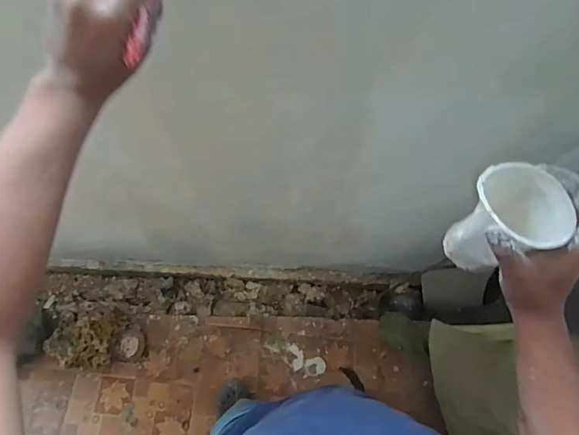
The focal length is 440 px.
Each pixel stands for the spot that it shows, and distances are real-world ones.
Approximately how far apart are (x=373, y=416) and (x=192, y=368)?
1165mm

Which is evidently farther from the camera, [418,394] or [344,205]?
[418,394]

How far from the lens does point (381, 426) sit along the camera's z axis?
0.395 meters

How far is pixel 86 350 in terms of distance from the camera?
4.458 feet

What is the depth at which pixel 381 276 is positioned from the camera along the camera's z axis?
5.460ft

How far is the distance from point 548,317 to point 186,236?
1.097 metres

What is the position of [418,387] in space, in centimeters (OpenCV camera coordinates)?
(42.5, 56.3, 147.4)

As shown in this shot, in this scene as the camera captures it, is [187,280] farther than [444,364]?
Yes

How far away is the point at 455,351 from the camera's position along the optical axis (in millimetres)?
1202

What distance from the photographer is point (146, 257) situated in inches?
63.54

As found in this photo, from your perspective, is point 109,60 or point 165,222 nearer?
point 109,60

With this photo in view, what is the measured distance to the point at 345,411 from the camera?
1.360ft

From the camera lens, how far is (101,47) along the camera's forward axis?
341 mm

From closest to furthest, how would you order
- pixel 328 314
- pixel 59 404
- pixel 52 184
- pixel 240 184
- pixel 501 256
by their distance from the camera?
pixel 52 184 → pixel 501 256 → pixel 240 184 → pixel 59 404 → pixel 328 314

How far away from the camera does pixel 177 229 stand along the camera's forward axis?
1305 mm

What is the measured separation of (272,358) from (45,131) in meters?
1.265

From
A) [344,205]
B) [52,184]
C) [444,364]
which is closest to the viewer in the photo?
[52,184]

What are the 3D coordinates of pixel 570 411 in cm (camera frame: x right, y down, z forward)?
(25.2, 17.5, 40.6)

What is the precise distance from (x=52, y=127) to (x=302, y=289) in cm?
140.3

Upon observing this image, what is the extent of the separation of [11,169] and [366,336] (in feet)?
4.455

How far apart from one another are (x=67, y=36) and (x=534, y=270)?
1.461 feet

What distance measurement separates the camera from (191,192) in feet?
3.407

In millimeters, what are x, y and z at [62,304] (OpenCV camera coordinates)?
(-889, 342, 1682)
